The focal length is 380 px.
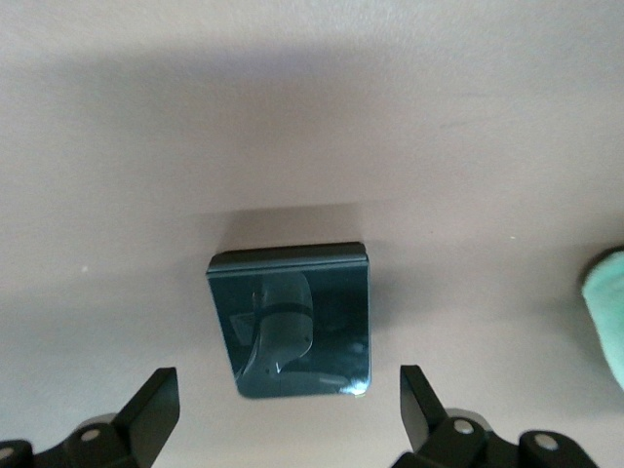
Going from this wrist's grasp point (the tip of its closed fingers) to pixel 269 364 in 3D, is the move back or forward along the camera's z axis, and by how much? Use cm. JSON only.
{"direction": "forward", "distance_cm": 3.0}

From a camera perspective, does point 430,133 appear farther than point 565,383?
No

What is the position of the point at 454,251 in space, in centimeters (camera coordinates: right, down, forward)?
(6.7, 0.7, 17.9)

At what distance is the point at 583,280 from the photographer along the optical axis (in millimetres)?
187

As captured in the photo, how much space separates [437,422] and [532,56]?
0.13 meters

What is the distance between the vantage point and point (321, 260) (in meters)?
0.17

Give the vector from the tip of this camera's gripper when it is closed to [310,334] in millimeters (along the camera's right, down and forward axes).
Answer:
(9, -11, 21)

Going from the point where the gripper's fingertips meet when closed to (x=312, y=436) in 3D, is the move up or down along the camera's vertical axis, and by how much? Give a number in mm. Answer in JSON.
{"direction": "down", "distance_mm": 70}

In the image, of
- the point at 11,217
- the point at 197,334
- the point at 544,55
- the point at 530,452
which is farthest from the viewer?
the point at 197,334

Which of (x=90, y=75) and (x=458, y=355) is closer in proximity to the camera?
(x=90, y=75)

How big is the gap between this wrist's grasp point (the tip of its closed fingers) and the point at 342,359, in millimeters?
37

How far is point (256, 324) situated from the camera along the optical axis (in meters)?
0.18

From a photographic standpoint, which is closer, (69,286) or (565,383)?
(69,286)

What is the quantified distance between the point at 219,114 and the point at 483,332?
172mm

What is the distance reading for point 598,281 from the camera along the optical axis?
0.17 metres

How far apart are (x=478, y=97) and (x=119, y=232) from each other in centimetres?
16.5

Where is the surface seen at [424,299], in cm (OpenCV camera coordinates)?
(5.6, 3.3, 19.3)

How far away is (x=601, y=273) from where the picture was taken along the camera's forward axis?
17.2 cm

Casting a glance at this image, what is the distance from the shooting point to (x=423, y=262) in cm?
18.3

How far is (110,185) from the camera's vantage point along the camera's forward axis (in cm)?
16.2

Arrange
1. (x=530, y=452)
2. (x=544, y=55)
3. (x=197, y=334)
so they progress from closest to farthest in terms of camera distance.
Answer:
(x=530, y=452) → (x=544, y=55) → (x=197, y=334)

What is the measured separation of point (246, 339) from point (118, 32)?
142 mm

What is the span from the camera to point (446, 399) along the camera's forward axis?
228 millimetres

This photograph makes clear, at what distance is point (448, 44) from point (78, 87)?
0.462ft

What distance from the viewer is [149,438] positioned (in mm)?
123

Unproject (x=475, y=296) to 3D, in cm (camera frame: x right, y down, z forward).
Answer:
(8.2, 3.1, 19.2)

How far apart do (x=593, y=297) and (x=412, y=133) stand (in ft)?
0.37
